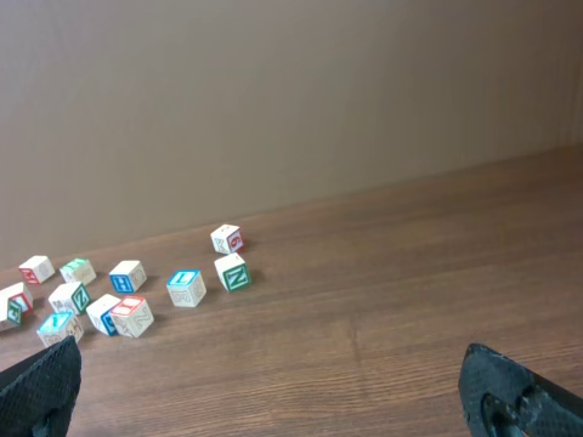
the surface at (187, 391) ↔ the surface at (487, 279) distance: 29.9 centimetres
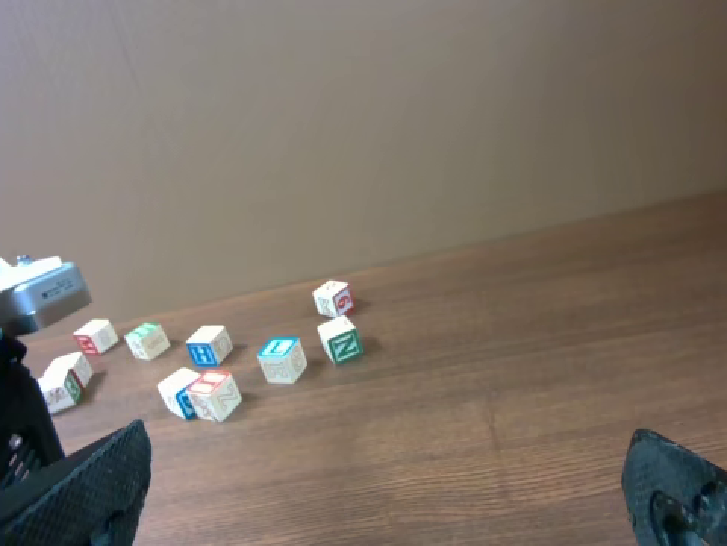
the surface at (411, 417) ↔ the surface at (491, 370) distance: 7.8 centimetres
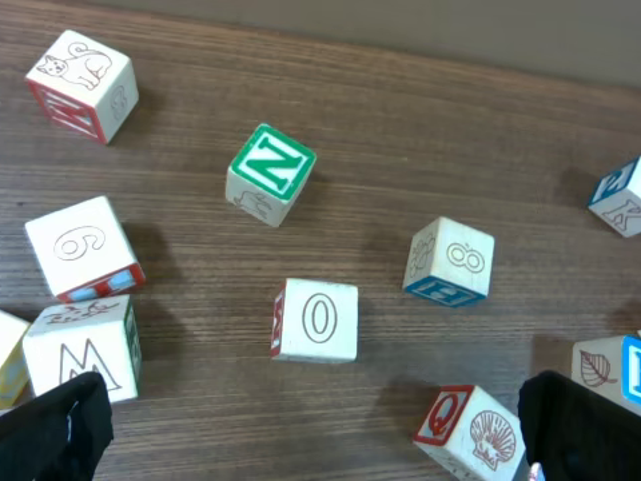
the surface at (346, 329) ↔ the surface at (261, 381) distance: 4.7 centimetres
